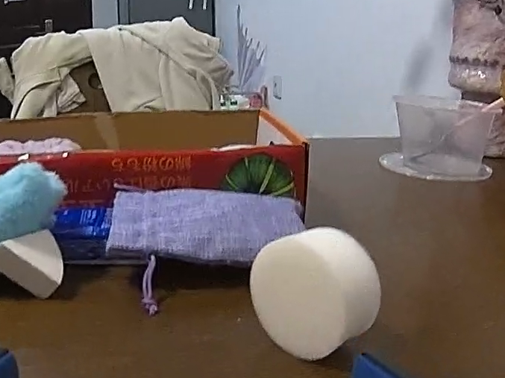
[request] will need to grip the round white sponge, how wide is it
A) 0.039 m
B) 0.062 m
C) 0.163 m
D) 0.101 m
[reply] B)
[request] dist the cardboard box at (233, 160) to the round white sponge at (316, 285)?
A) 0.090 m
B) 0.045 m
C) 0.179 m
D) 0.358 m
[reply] C)
